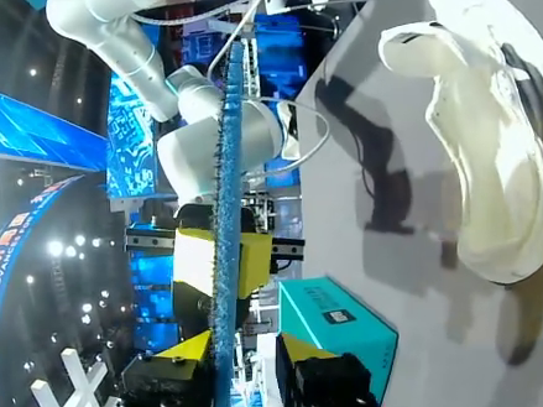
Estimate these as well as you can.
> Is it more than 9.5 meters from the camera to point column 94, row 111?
no
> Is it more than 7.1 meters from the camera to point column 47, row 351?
no
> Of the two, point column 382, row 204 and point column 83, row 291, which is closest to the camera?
point column 382, row 204
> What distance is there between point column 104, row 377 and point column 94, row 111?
6.43 meters
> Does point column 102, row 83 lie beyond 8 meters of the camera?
no
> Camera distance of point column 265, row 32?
2.25 meters
